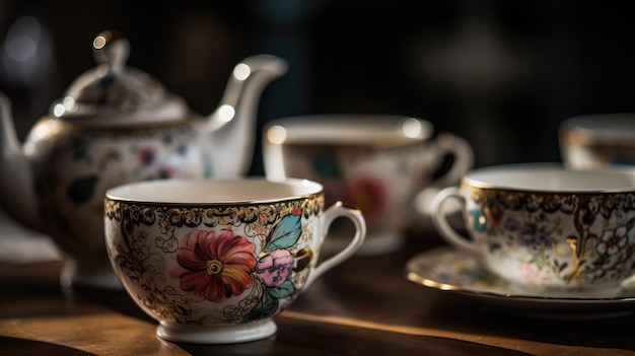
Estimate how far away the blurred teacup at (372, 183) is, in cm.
74.9
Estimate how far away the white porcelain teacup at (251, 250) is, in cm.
53.5
